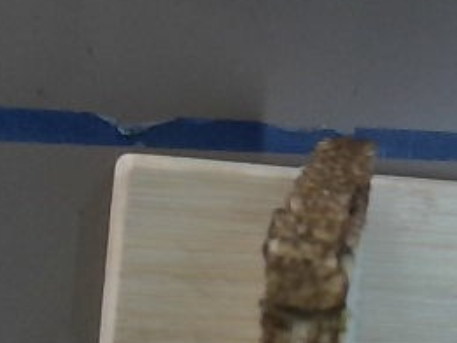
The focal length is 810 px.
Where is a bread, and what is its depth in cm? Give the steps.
Location: (316, 228)
Endpoints: (262, 332), (344, 342)
Apparent size = √((344 - 262)² + (342 - 332)²) = 83 px
Physical size ≈ 1.8 cm
Depth = focal length · physical size / apparent size = 810 · 1.8 / 83 = 17.6 cm
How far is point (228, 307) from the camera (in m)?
0.251
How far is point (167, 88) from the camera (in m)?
0.248
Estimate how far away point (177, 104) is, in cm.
25.0
